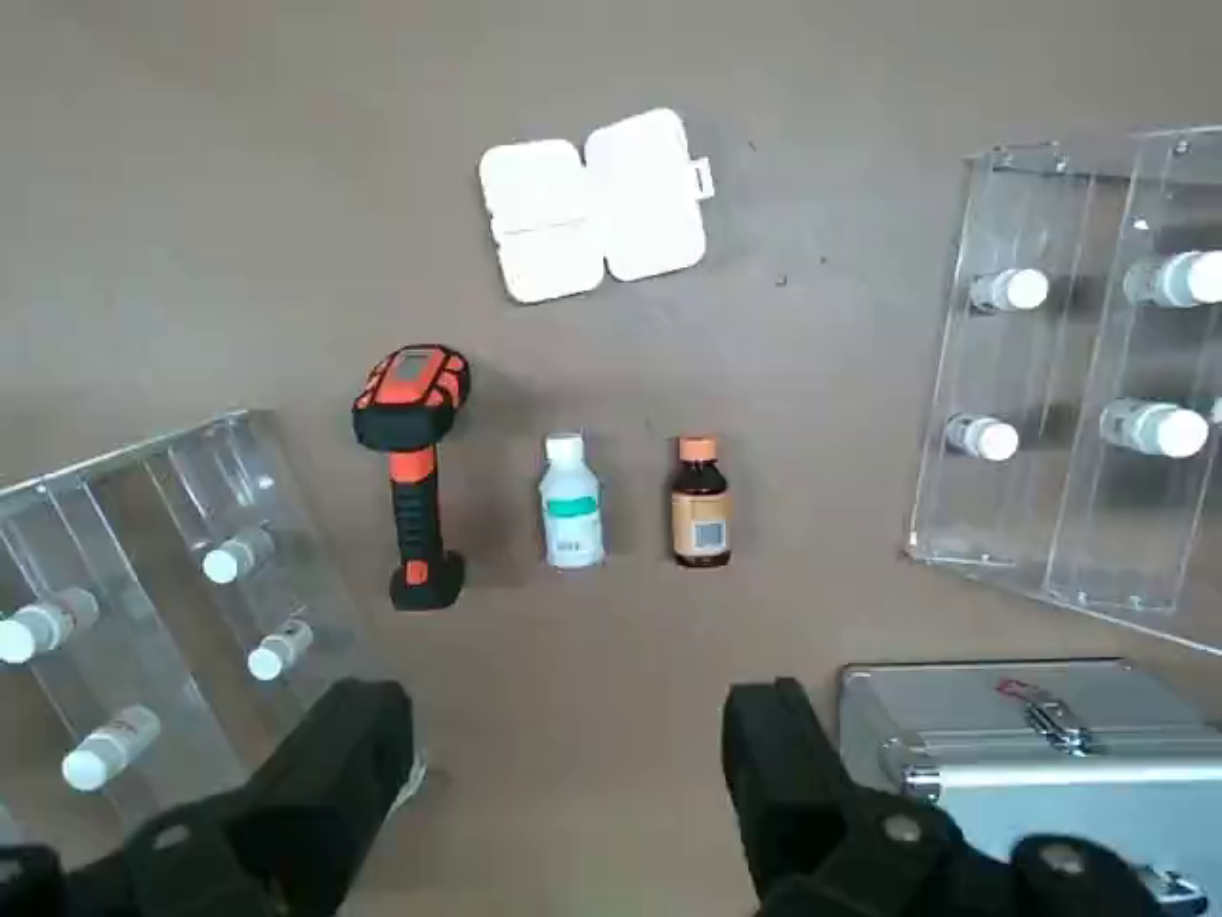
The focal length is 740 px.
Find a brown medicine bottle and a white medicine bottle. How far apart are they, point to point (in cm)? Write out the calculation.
Brown medicine bottle: pixel (699, 503), depth: about 56.0 cm
White medicine bottle: pixel (568, 503), depth: about 55.9 cm
Offset across the image: about 9.9 cm
Depth offset = 56.0 - 55.9 = 0.1 cm
Total distance = sqrt(offset across the image^2 + depth offset^2) = sqrt(9.9^2 + 0.1^2) = 9.9 cm
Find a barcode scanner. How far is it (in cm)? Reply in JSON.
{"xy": [415, 469], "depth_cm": 51.8}
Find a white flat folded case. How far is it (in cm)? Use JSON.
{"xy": [590, 201], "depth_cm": 54.1}
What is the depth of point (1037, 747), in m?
0.490
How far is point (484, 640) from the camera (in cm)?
62.9
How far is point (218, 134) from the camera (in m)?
0.554
